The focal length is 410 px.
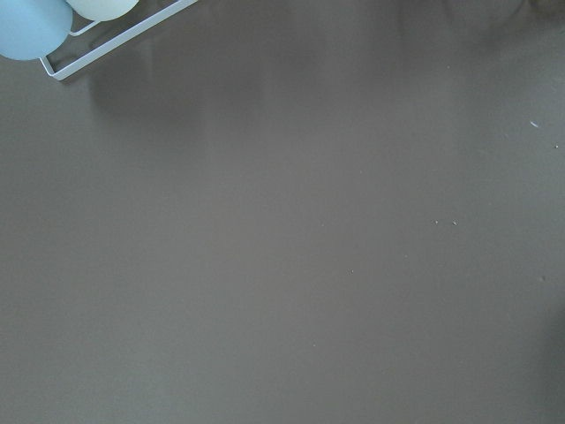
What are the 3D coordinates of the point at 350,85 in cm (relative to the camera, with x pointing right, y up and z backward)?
(6.9, 13.1, -41.7)

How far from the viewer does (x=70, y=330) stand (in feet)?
1.415

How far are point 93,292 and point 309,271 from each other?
227mm

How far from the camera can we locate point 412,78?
0.413 metres

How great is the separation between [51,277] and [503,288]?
46.4cm

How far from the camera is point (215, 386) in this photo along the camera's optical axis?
0.422 metres

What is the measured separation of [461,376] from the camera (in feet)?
1.339

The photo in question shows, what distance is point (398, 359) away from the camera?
412 mm

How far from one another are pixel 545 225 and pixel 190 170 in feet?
1.181

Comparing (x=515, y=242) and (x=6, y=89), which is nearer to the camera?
(x=515, y=242)

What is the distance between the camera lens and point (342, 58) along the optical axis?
0.417 metres

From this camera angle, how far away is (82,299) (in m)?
0.431

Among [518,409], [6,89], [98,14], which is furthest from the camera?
[6,89]

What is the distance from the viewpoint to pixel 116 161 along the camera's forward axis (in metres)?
0.430

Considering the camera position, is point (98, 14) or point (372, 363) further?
point (372, 363)

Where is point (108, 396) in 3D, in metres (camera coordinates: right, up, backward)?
(-0.183, -0.190, -0.429)

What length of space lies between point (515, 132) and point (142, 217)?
0.387 m

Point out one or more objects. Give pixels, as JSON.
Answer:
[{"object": "white wire cup rack", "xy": [107, 47]}]
